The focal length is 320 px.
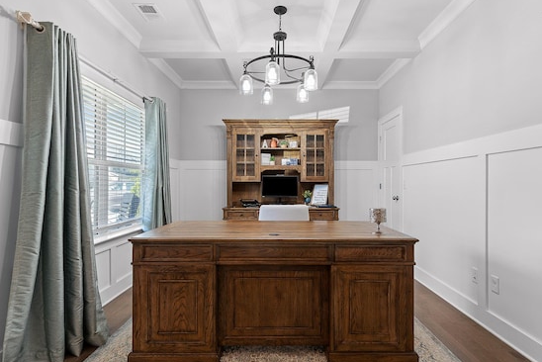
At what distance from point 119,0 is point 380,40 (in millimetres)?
2596

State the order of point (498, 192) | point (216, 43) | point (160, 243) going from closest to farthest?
point (160, 243) < point (498, 192) < point (216, 43)

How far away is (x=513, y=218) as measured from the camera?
218cm

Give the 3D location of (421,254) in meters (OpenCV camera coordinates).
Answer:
(1.69, 0.83, 3.59)

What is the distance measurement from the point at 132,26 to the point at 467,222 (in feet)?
12.0

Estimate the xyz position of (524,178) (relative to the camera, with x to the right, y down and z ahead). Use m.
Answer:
(1.66, -0.02, 2.07)

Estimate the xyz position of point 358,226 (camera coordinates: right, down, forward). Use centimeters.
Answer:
(67, 34, 244)

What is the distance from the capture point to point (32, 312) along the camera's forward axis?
200 centimetres

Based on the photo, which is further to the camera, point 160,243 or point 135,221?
point 135,221

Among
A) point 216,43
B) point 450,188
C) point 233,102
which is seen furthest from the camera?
point 233,102

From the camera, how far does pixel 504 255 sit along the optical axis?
2.26m

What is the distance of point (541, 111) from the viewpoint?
194cm

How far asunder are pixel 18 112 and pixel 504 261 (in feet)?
11.0

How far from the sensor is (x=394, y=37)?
3.43m

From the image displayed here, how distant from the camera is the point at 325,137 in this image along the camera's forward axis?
4.72 m

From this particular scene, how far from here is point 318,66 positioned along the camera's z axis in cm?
403

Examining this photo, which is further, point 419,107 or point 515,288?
point 419,107

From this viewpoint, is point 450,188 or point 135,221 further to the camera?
point 135,221

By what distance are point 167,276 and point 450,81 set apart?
290 cm

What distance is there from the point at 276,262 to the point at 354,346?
0.69m

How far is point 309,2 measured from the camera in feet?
9.40

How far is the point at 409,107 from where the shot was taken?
3834 millimetres

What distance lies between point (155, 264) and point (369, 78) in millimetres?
4111
